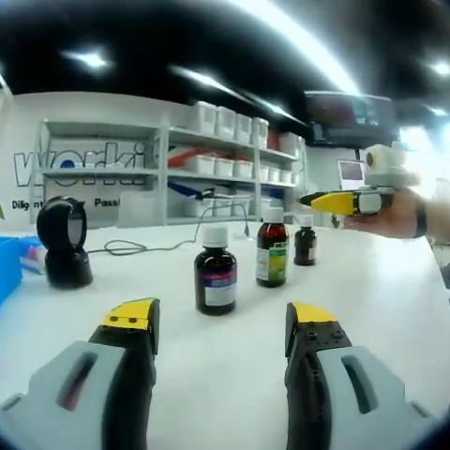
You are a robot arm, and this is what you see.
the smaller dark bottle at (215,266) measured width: 4.7 centimetres
